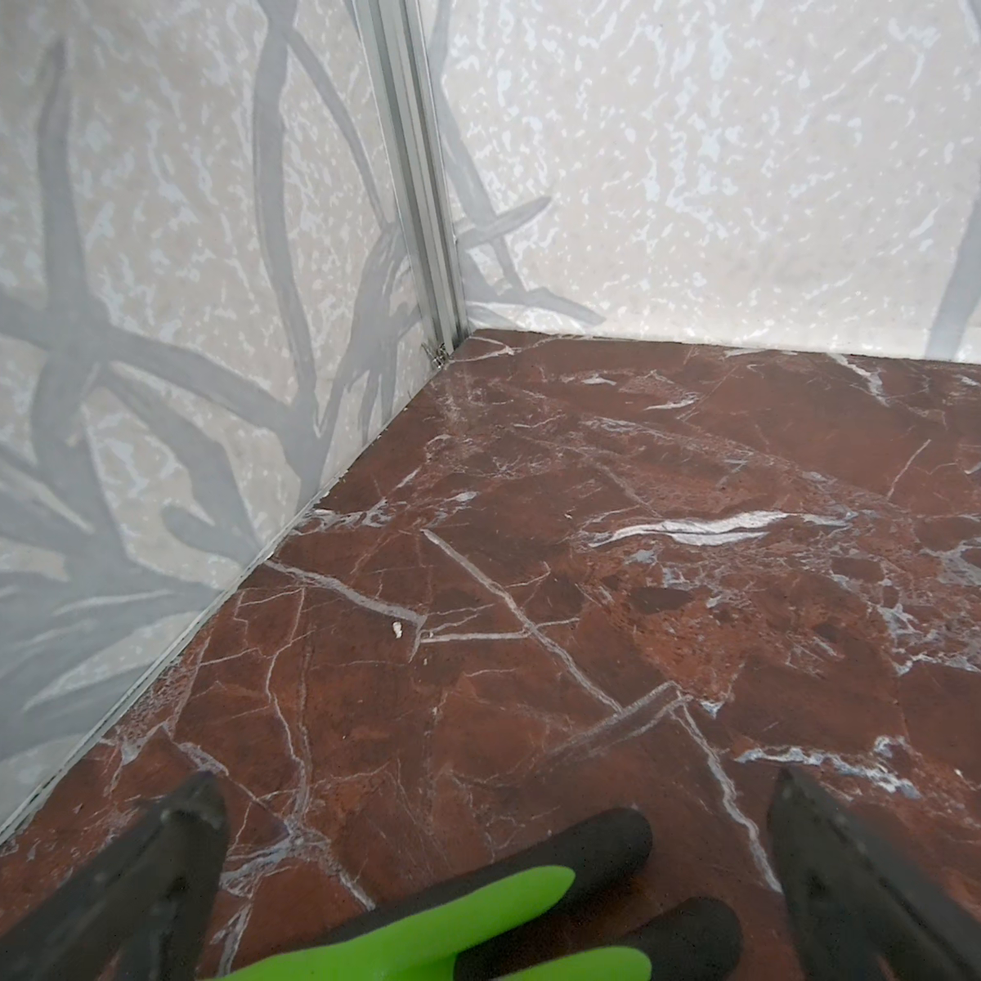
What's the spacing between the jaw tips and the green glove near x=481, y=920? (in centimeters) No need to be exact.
9 centimetres
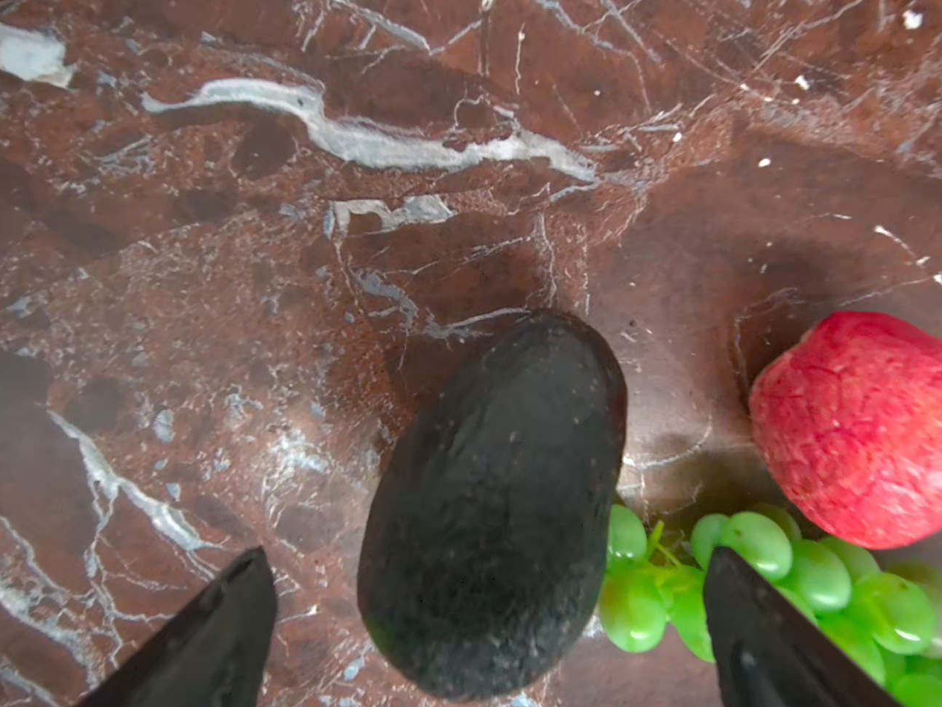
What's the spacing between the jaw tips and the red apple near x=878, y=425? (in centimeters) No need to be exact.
10 centimetres
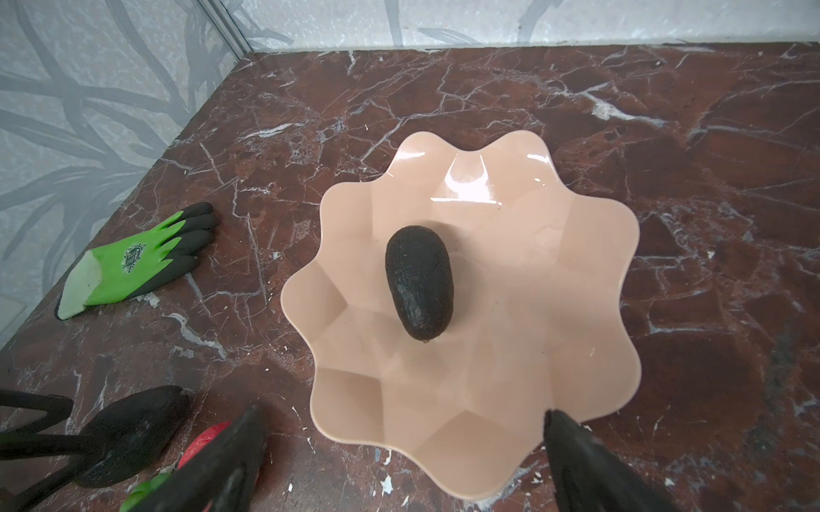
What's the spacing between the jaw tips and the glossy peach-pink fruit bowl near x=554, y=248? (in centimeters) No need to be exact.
19 centimetres
